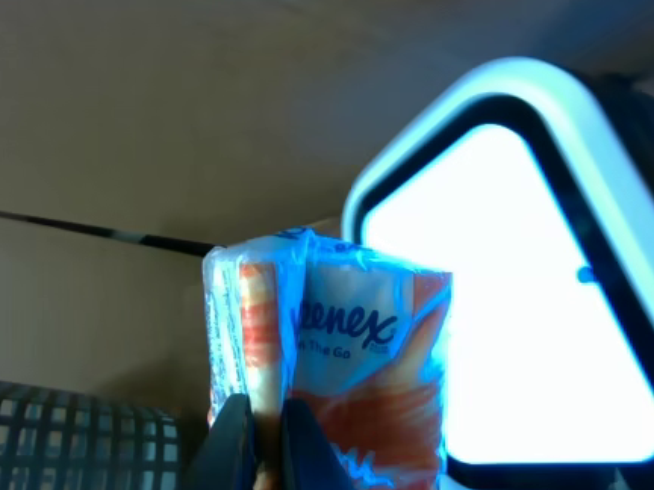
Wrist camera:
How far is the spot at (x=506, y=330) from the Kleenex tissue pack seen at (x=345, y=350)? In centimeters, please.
Approximately 4.2 centimeters.
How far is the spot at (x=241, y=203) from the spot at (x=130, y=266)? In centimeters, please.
Approximately 53.6 centimeters.
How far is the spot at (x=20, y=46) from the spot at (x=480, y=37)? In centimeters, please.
Approximately 18.6 centimeters.
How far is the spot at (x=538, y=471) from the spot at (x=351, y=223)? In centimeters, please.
Approximately 8.6 centimeters.
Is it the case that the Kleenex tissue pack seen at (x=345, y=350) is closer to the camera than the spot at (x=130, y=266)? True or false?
true
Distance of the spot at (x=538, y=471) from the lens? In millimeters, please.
About 110 millimeters from the camera.
